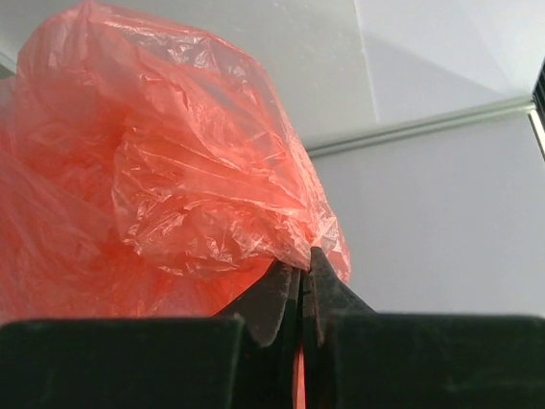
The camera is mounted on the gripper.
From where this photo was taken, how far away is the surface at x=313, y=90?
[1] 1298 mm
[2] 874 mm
2

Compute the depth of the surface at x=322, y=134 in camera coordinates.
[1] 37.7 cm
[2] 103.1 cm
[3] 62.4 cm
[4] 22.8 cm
2

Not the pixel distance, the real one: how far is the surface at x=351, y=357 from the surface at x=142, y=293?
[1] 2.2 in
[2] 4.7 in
2

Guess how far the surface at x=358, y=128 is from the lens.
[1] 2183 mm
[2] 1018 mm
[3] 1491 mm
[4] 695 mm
2

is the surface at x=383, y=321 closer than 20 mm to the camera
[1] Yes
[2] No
2

